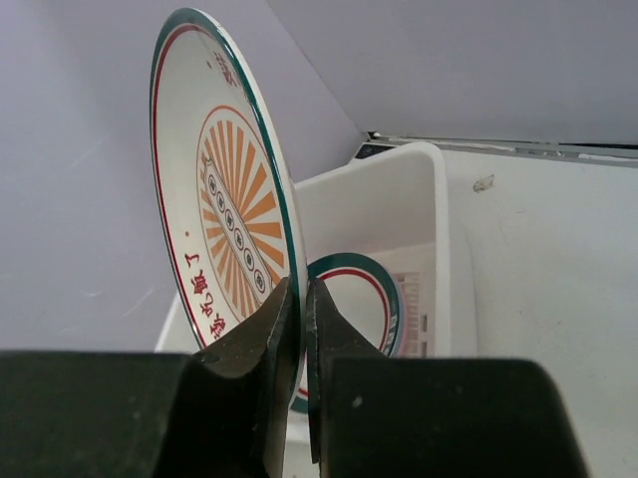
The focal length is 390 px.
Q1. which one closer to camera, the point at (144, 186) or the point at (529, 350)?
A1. the point at (529, 350)

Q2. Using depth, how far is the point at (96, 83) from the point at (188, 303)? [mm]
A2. about 372 mm

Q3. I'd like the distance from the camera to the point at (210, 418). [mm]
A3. about 34 mm

